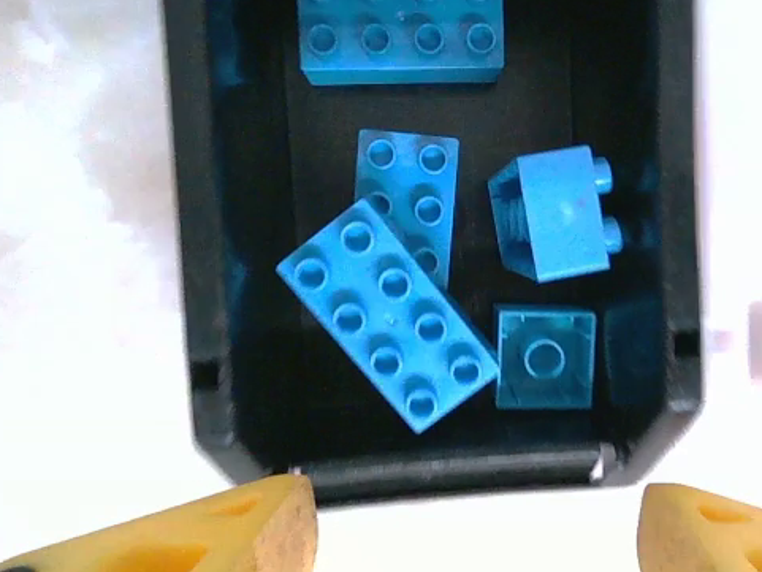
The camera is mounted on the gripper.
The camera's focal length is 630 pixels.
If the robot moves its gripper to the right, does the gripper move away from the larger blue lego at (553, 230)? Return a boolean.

False

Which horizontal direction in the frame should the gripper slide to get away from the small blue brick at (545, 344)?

Left

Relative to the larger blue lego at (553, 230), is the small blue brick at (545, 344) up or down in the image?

Down

